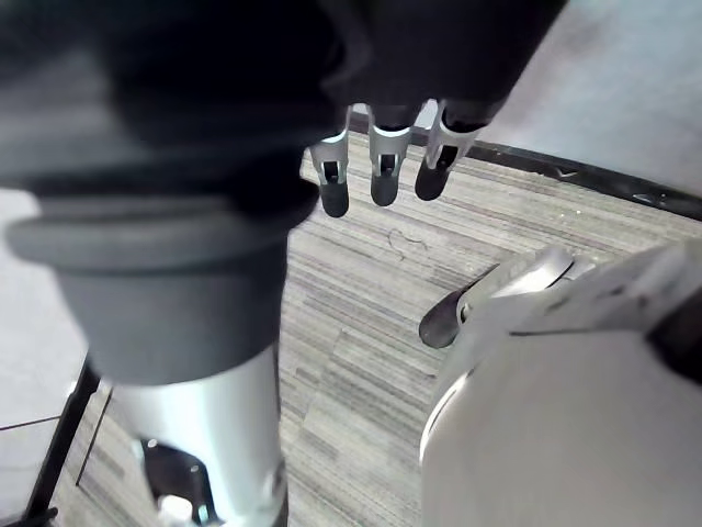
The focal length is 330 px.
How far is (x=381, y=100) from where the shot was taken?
0.240ft

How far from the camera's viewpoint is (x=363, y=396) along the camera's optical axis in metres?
0.649

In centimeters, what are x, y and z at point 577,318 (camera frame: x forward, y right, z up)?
(12.6, 9.0, -1.6)

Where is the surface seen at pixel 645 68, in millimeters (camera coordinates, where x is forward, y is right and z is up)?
(428, 404, 276)

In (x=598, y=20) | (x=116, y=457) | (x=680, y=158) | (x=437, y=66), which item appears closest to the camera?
(x=437, y=66)

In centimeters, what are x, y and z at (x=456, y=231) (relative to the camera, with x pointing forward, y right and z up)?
(63.6, 22.2, 8.7)

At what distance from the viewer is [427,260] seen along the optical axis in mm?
647

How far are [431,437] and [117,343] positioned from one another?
150mm

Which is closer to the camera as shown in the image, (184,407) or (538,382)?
(184,407)

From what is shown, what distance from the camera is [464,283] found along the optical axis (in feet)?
2.021

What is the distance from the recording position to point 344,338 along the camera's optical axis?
2.229 feet

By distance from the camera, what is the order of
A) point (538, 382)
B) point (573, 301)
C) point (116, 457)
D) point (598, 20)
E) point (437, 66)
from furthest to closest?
point (116, 457) → point (598, 20) → point (573, 301) → point (538, 382) → point (437, 66)

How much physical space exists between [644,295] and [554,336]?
31 millimetres

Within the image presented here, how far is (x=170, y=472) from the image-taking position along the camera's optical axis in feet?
0.239

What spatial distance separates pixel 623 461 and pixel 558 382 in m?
0.030

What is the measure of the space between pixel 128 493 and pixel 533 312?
1.043 meters

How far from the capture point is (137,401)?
67mm

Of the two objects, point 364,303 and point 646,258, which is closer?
point 646,258

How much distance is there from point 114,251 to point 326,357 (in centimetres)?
65.9

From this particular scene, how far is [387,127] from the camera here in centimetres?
13.4

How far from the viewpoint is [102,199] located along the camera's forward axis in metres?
0.048

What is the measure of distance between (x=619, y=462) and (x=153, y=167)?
0.397 feet

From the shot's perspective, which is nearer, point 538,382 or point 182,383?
point 182,383
